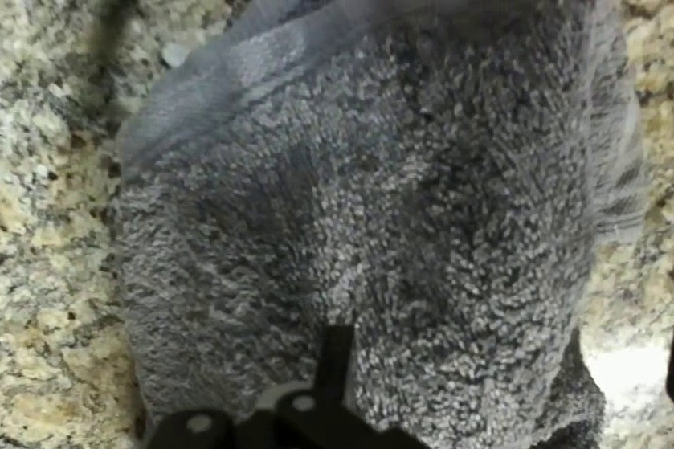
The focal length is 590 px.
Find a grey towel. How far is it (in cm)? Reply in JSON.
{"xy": [383, 159], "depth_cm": 16.8}
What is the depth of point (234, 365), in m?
0.189
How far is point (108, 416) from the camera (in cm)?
29.9
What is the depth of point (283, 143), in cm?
17.5
